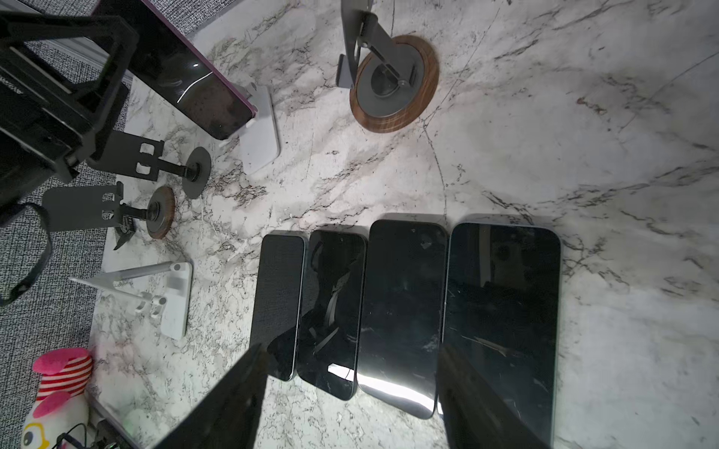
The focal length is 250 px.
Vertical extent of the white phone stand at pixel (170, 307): 9.9 cm
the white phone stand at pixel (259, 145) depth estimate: 34.7 cm
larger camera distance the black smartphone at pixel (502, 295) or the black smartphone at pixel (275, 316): the black smartphone at pixel (275, 316)
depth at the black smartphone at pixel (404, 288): 21.7 cm
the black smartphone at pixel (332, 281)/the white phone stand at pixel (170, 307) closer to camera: the black smartphone
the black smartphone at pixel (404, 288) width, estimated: 7.1 cm
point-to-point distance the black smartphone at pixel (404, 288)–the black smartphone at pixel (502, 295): 7.3 cm
